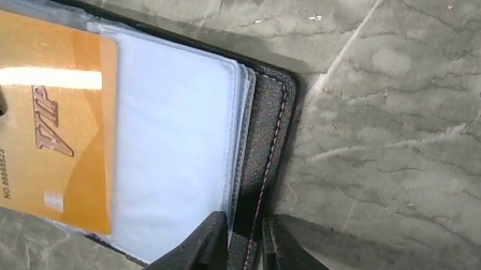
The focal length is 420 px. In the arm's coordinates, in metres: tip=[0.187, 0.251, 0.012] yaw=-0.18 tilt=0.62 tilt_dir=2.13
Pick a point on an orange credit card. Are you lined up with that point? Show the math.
Orange credit card: at (46, 160)
Going straight down, the gripper lands at: (252, 218)
Gap right in the picture: about -0.088 m
Gap up in the picture: about 0.009 m
Picture right, in the arm's axes = (cos(yaw), sin(yaw)) = (cos(-0.18), sin(-0.18)) = (0.984, -0.179)
Picture up, in the arm's axes = (-sin(yaw), cos(yaw)) = (0.179, 0.984)
Move = gap right * picture right + gap up * picture up = -0.088 * (0.984, -0.179) + 0.009 * (0.179, 0.984) = (-0.085, 0.025) m
Target = tip + move = (0.187, 0.251) + (-0.085, 0.025) = (0.102, 0.276) m
Distance to move = sqrt((-0.085)^2 + 0.025^2) = 0.089 m
Lined up (within 0.02 m)? 0.089 >= 0.02, so no
